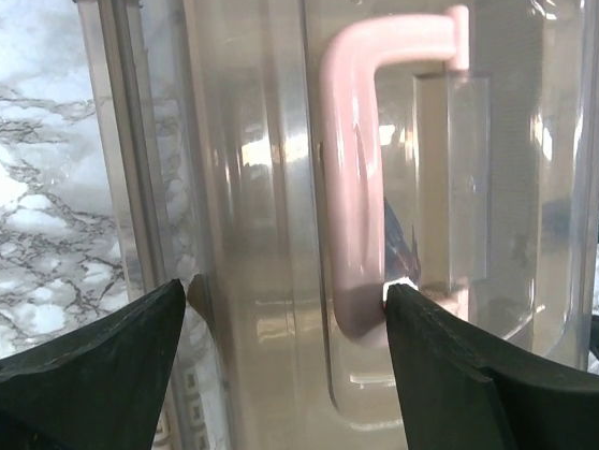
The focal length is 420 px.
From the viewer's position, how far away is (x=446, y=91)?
0.490 feet

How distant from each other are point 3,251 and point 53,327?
6.1cm

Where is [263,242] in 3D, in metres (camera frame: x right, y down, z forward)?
(-0.011, 0.005, 0.133)

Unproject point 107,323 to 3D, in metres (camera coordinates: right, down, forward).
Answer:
(-0.047, 0.024, 0.102)

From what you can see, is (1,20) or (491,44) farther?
(1,20)

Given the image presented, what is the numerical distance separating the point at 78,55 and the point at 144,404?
0.838 feet

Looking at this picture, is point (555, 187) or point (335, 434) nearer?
point (335, 434)

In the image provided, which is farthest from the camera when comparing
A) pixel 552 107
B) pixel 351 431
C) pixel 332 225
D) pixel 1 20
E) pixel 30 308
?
pixel 30 308

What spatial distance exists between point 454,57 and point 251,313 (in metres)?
0.11

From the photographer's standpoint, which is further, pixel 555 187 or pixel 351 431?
pixel 555 187

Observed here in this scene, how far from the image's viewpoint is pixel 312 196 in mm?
135

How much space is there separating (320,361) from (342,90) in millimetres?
89

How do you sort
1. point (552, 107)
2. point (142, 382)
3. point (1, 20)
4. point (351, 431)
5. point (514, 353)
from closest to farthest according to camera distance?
point (514, 353) → point (142, 382) → point (351, 431) → point (552, 107) → point (1, 20)

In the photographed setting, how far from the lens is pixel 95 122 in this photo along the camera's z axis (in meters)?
0.29

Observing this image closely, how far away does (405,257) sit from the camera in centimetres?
15.6

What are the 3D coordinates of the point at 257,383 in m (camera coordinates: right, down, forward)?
(-0.014, 0.053, 0.138)

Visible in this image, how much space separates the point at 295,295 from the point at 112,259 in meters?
0.21

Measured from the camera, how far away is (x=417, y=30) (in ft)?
0.45

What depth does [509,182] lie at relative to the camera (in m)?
0.17

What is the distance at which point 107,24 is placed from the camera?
7.02 inches

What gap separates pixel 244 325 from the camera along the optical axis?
134mm

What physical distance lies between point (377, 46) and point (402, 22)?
0.52 inches

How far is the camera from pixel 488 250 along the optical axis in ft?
0.56
